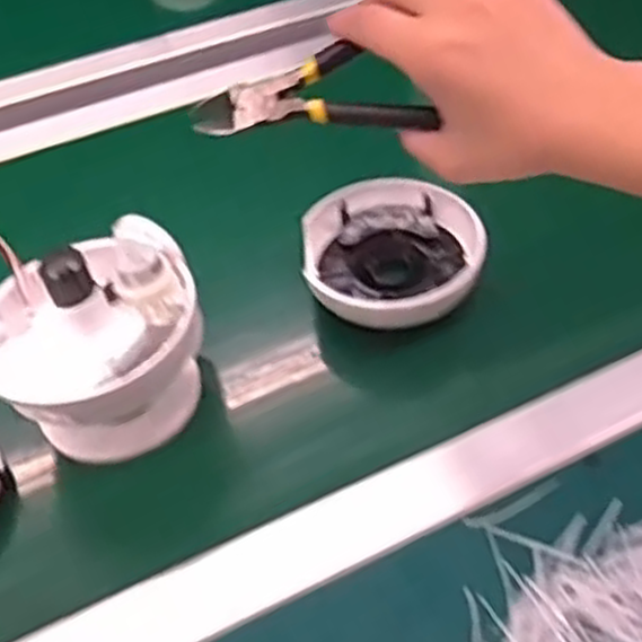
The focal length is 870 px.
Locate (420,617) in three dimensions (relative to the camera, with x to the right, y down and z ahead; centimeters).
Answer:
(4.8, 13.9, 42.1)

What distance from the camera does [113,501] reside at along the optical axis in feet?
1.859

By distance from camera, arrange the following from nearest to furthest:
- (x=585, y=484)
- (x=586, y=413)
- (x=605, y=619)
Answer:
(x=605, y=619)
(x=585, y=484)
(x=586, y=413)

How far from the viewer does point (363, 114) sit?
36.2cm

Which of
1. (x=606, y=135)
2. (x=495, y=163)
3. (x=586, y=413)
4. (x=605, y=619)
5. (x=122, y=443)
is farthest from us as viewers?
(x=586, y=413)

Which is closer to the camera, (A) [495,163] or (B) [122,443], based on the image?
(A) [495,163]

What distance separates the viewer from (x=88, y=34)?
1.118 m

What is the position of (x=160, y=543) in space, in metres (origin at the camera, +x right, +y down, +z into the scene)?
(-0.101, 0.141, 0.582)

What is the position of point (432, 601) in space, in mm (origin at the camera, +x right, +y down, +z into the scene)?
(55, 134, 426)

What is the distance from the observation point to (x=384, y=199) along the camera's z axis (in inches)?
23.10

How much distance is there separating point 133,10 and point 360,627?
912 mm

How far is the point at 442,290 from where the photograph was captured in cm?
53.2

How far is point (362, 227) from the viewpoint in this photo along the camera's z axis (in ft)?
1.917

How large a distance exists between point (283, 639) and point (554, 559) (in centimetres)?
13.7

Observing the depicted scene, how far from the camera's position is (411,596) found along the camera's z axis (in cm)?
42.7

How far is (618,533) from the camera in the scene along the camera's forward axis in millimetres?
436

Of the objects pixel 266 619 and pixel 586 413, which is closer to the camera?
pixel 266 619

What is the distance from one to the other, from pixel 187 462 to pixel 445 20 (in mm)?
363

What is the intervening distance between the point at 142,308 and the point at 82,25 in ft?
2.498

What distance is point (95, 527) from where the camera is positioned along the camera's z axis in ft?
1.843

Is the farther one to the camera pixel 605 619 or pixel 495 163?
pixel 605 619

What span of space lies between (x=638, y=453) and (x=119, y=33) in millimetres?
901
